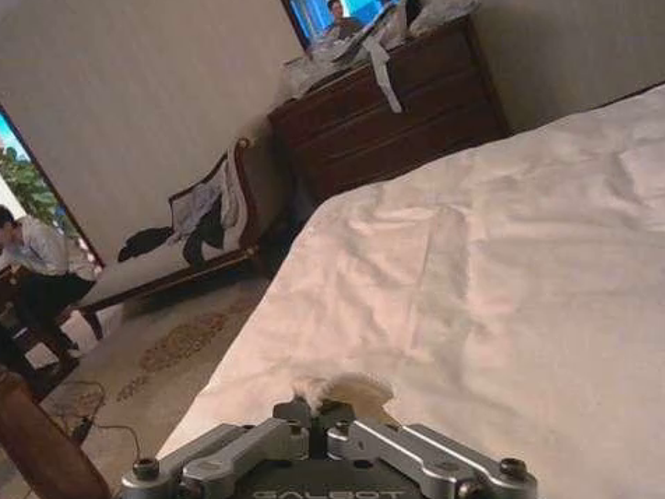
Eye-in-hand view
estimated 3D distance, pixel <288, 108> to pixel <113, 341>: 2.02 meters
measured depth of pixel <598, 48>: 3.19 meters
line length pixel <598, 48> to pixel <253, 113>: 2.07 meters
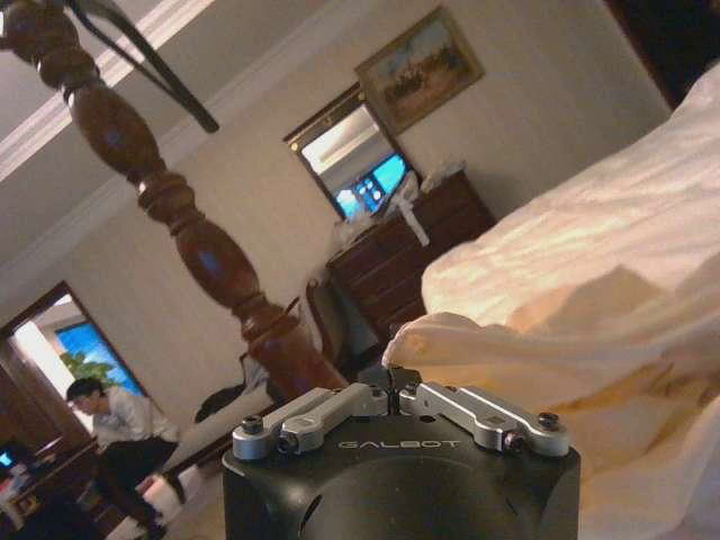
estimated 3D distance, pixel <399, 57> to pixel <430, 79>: 0.29 meters
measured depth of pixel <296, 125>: 3.62 meters
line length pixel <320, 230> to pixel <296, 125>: 0.87 meters
